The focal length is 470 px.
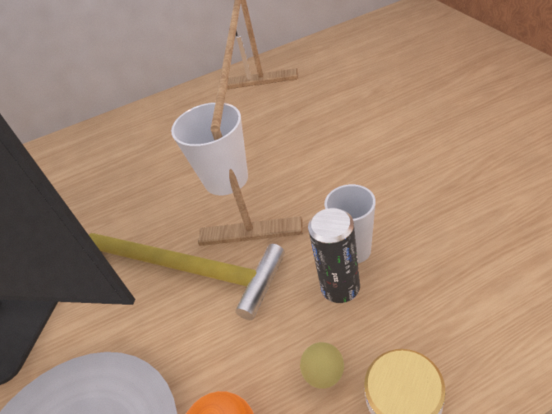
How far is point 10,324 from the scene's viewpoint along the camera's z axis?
2.261 ft

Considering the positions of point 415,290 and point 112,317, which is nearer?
point 415,290

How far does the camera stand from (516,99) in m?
0.84

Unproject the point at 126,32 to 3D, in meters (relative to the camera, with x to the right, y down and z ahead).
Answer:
(-0.302, -0.354, 0.979)

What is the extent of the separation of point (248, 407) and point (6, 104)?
80.7 cm

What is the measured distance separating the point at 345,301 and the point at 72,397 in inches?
14.02

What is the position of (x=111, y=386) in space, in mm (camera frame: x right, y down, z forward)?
(-200, 220, 593)

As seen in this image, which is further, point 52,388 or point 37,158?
point 37,158

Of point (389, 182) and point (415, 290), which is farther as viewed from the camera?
point (389, 182)

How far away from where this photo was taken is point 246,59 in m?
0.83

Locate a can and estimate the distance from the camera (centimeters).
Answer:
[335,254], 54.0 centimeters

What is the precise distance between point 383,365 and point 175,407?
24.0 cm

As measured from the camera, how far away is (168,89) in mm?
1087

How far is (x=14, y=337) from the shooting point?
67.2cm

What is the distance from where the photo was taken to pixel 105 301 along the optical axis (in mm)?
589

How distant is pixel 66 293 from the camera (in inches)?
23.17

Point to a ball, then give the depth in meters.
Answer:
[322, 365], 0.516 meters

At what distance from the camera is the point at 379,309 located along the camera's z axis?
602mm

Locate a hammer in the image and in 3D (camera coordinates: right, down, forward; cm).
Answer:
[204,268], at (-9.9, 8.6, 67.4)

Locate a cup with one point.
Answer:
[215,153]

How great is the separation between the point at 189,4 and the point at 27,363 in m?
0.73
